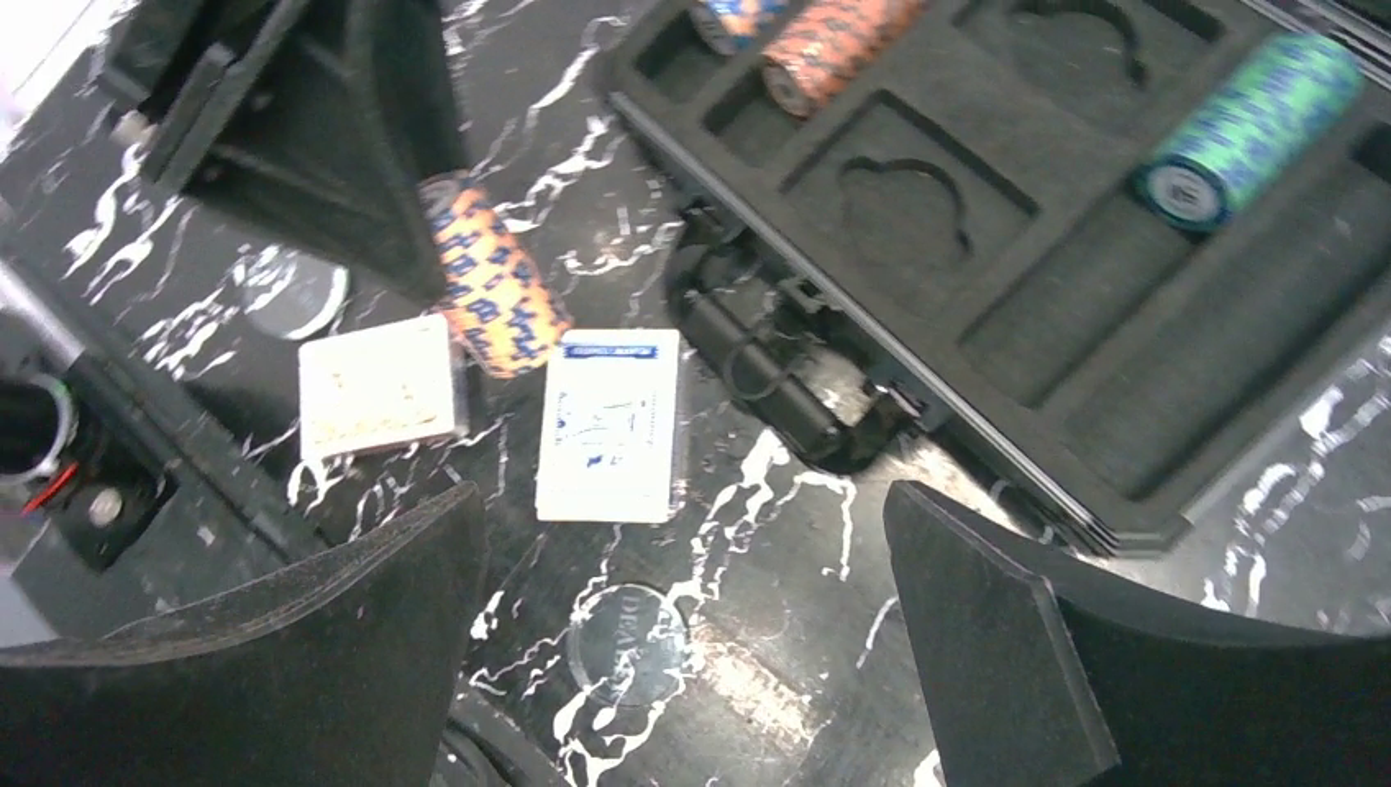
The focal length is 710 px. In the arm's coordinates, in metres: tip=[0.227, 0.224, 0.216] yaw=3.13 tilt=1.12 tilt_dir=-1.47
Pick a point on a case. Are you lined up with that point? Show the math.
Case: pixel (1108, 343)
Where the gripper would land, going straight down: (770, 532)
Error right in the image ~ 0.140 m
Error up in the image ~ 0.066 m
Image right, in the arm's axes = (cos(yaw), sin(yaw)) = (cos(3.13), sin(3.13)) = (-1.000, 0.012)
Image up, in the arm's axes = (-sin(yaw), cos(yaw)) = (-0.012, -1.000)
Move = error right * image right + error up * image up = 0.140 * (-1.000, 0.012) + 0.066 * (-0.012, -1.000) = (-0.141, -0.064) m
Goal = tip + move = (0.227, 0.224) + (-0.141, -0.064) = (0.086, 0.160) m
Length of the move = sqrt((-0.141)**2 + (-0.064)**2) = 0.155 m
Lined up (within 0.02 m)? 0.155 >= 0.02, so no
